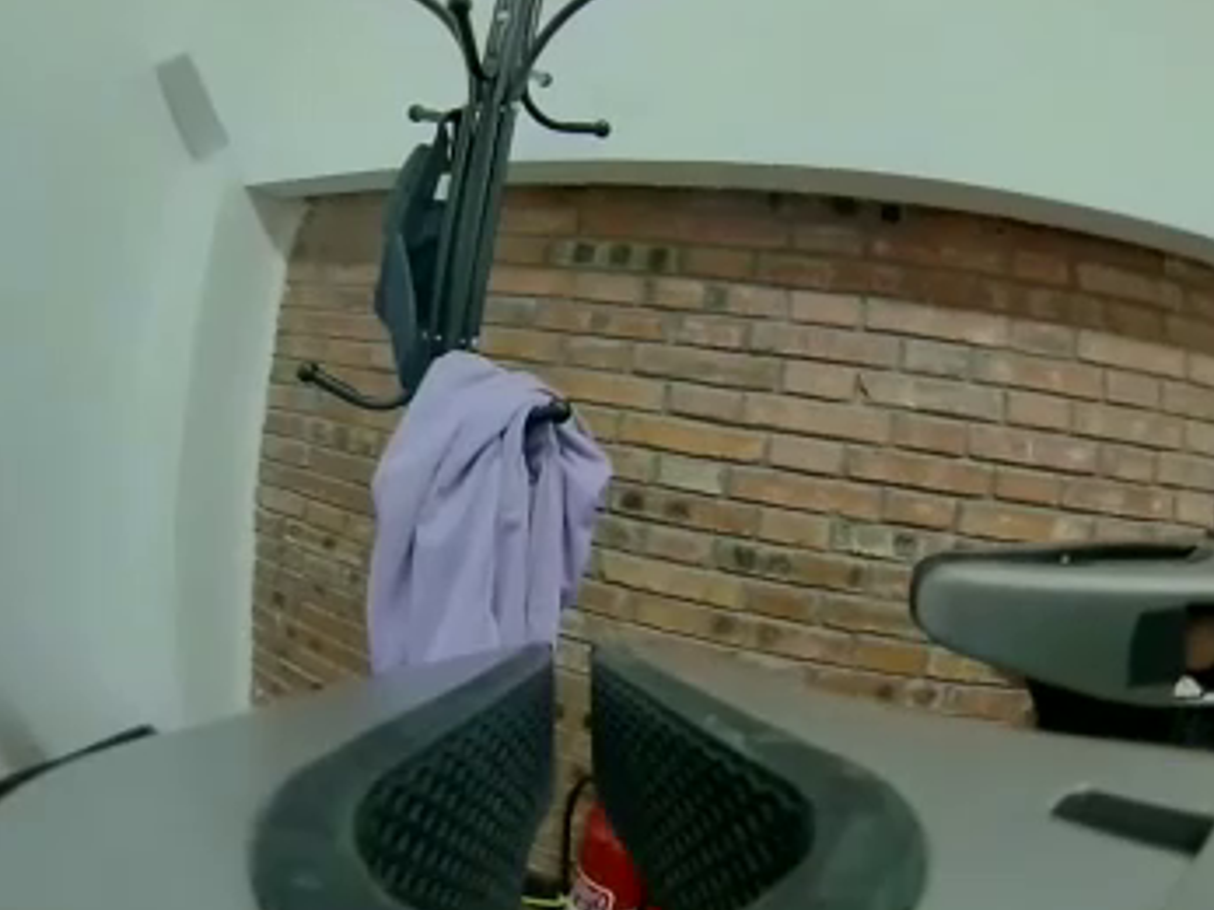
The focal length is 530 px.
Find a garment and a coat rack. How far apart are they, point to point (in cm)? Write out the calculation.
Garment: at (491, 498), depth: about 42.0 cm
Coat rack: at (435, 264), depth: about 50.2 cm
Gap in the image plane: about 22.3 cm
Depth gap = 50.2 - 42.0 = 8.2 cm
Total distance = sqrt(gap in the image plane^2 + depth gap^2) = sqrt(22.3^2 + 8.2^2) = 23.8 cm
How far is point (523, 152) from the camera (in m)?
0.784
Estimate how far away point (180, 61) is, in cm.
83.2
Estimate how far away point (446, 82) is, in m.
0.840
